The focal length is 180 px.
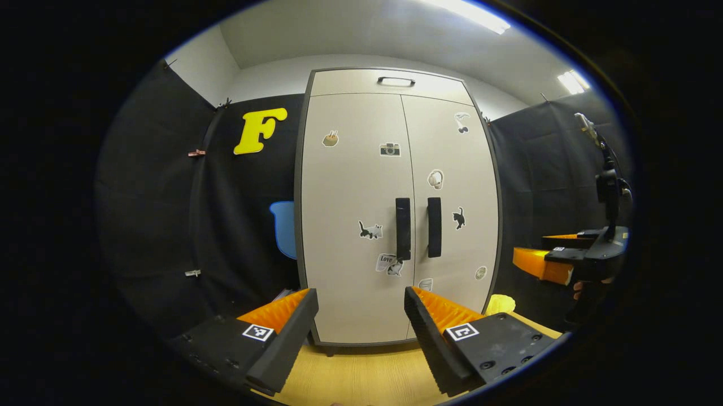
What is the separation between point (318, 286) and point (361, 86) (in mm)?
618

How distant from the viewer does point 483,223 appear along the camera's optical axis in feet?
1.237

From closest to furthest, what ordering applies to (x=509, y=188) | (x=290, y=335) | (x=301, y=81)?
1. (x=290, y=335)
2. (x=509, y=188)
3. (x=301, y=81)

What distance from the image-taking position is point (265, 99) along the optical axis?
2.636 feet

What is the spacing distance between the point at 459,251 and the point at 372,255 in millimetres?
214

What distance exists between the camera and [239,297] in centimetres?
71.4

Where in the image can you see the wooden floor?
(361, 372)

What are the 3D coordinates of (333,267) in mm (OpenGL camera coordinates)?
(-62, -161, -388)

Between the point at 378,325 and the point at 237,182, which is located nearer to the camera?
the point at 378,325

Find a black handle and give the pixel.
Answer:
(395, 80)

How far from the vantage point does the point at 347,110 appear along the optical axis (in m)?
0.407

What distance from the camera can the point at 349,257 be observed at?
390 millimetres

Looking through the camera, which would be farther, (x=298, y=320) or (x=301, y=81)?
(x=301, y=81)

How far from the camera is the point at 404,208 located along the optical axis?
358 millimetres

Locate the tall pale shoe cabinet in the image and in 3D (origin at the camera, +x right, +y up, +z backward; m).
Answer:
(361, 185), at (0.003, 0.050, -0.396)

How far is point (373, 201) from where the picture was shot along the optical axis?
39.5cm

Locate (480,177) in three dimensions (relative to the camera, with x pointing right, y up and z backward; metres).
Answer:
(0.307, 0.081, -0.385)

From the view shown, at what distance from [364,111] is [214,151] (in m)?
0.884

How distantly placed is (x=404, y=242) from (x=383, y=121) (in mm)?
332

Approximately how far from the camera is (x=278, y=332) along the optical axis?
2.76 inches
